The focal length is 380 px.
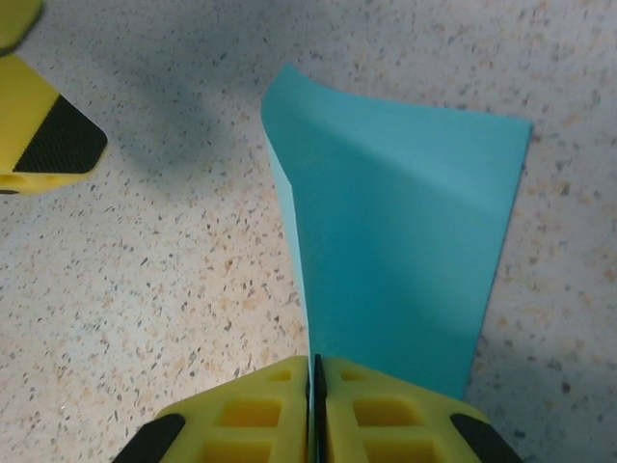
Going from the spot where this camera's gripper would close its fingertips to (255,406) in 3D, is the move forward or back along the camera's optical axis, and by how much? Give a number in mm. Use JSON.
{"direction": "back", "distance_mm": 24}

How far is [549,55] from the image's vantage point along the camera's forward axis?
0.134 metres

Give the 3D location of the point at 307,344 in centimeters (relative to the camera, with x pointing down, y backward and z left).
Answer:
(3.6, -12.6, 0.1)

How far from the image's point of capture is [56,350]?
0.559 ft

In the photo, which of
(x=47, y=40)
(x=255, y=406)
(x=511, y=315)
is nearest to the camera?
(x=255, y=406)

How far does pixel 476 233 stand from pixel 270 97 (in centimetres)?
11.7

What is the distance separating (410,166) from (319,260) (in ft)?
0.155

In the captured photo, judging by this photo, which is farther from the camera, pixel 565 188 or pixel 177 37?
pixel 177 37

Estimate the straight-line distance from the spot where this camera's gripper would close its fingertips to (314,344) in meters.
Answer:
0.032

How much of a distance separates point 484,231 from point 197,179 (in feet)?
0.418

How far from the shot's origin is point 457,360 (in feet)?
0.346

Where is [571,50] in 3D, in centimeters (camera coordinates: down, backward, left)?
(-6.5, -13.2, -9.2)

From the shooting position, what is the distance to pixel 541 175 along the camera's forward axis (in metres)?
0.118

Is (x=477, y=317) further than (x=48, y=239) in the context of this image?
No

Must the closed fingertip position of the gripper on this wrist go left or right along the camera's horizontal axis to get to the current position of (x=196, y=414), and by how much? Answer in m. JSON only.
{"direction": "left", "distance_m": 0.020}

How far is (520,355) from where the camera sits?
0.332ft

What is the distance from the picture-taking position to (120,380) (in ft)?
0.491

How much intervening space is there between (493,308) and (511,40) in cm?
10.5

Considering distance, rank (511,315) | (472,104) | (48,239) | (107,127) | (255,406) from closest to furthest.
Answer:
(255,406) < (511,315) < (472,104) < (48,239) < (107,127)

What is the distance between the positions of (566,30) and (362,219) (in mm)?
101

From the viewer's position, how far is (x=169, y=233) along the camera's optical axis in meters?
0.173

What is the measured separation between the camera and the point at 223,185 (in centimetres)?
17.2

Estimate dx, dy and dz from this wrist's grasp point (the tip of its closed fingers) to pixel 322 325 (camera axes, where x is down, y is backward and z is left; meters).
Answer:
(-0.004, -0.033, -0.003)

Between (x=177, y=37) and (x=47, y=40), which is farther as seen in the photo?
(x=47, y=40)

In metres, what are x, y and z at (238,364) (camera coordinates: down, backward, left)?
(0.045, -0.132, 0.025)

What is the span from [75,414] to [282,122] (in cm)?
15.1

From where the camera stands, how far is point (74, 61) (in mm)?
293
